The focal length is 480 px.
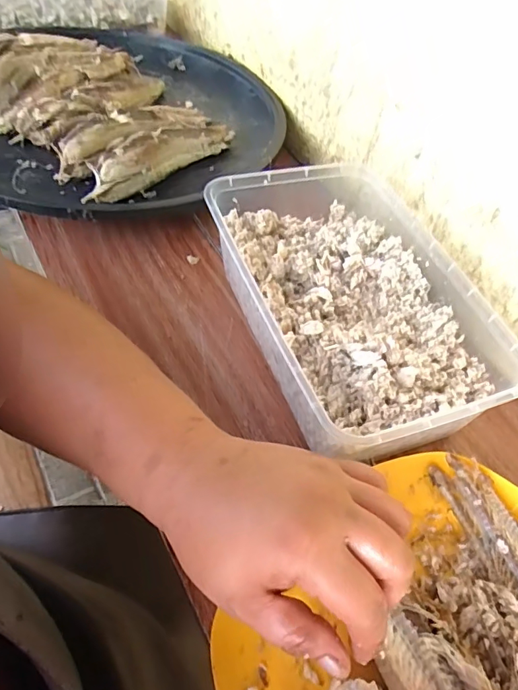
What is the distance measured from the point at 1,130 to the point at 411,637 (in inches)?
22.19

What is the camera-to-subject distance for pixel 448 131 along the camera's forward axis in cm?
40.2

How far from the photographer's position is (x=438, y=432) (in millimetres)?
336

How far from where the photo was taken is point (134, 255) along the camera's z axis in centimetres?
46.1

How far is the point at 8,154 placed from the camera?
50.2 centimetres

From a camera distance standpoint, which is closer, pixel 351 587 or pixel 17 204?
pixel 351 587

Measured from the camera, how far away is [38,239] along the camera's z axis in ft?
1.528

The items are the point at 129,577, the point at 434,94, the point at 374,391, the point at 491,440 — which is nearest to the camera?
the point at 374,391

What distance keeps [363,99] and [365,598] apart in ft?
1.449

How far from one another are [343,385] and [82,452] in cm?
17.2

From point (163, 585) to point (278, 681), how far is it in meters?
0.254

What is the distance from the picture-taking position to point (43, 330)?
0.979 feet

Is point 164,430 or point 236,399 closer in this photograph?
point 164,430

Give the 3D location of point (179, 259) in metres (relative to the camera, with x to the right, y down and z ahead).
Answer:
(-0.072, -0.074, 0.459)

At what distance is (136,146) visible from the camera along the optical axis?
18.53 inches

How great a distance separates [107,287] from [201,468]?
9.99 inches

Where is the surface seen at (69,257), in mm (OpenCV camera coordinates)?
(-167, -74, 447)

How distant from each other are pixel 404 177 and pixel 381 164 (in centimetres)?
3.2

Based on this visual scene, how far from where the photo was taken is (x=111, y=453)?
0.249 m

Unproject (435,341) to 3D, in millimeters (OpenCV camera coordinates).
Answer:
(128, 0, 349)

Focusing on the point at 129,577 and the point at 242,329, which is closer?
the point at 242,329

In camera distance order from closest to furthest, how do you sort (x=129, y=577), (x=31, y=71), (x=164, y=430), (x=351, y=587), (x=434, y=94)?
1. (x=351, y=587)
2. (x=164, y=430)
3. (x=434, y=94)
4. (x=129, y=577)
5. (x=31, y=71)

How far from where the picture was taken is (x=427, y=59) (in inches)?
15.95
